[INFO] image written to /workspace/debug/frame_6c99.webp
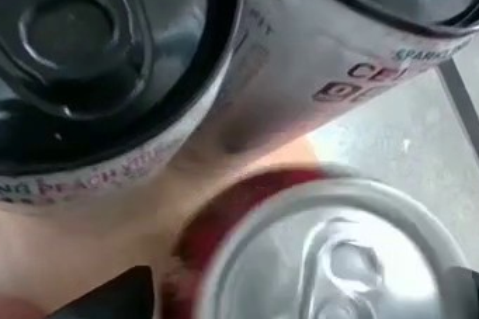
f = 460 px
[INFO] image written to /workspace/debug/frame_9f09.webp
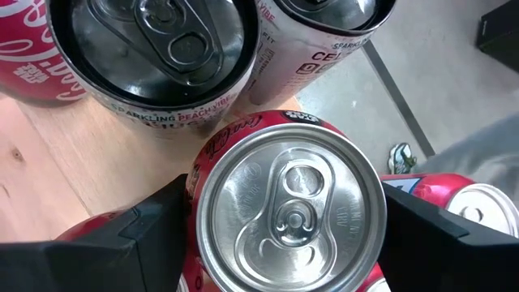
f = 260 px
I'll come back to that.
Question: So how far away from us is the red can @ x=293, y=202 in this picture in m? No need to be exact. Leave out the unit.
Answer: 0.07

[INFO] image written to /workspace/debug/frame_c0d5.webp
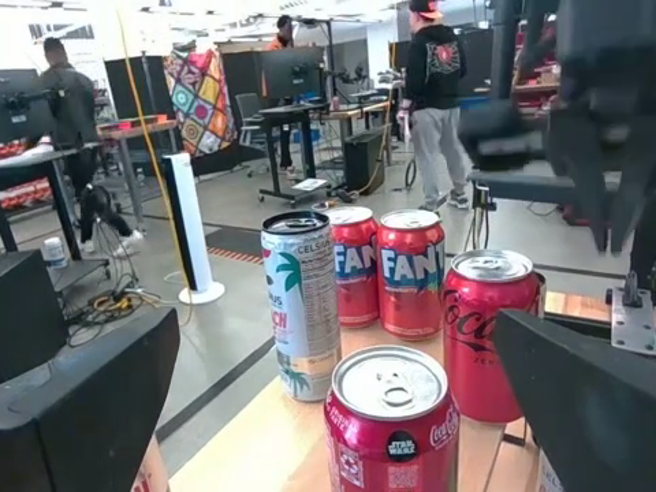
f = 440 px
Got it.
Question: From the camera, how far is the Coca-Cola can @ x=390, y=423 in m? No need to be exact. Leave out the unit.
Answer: 0.19

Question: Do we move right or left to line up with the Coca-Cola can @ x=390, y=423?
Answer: right

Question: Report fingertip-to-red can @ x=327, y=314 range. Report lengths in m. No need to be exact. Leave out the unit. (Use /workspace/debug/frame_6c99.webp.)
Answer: 0.03

